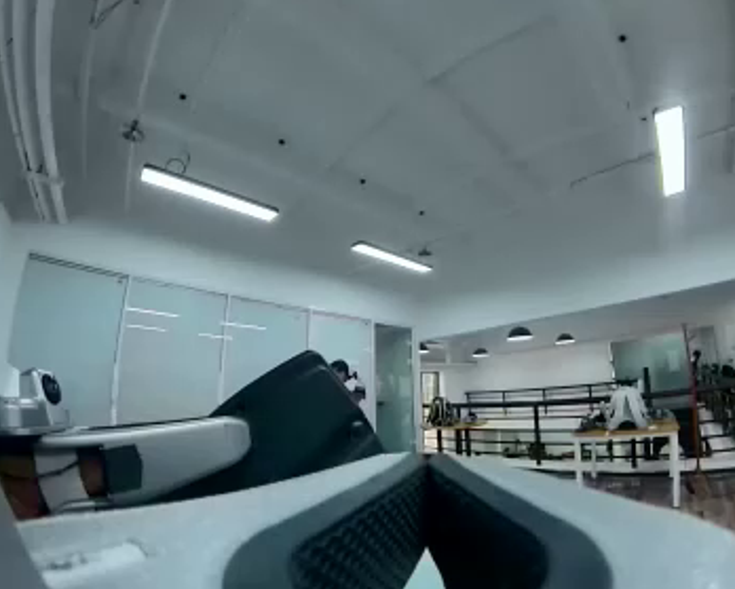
From the look of it, point (429, 267) is 4.11 m from the camera.
From the look of it, point (649, 231) is 2.95 m from the camera.
From the look of it, point (567, 127) is 2.50 m from the camera.
From the look of it, point (184, 364) is 3.22 m from the camera.
From the look of it, point (246, 237) is 3.97 m from the camera.
From the look of it, point (347, 277) is 4.79 m from the camera.
The straight-line distance between point (712, 471) and point (649, 231) is 2.95 m.
From the look of it, point (712, 471) is 1.87 m from the camera.
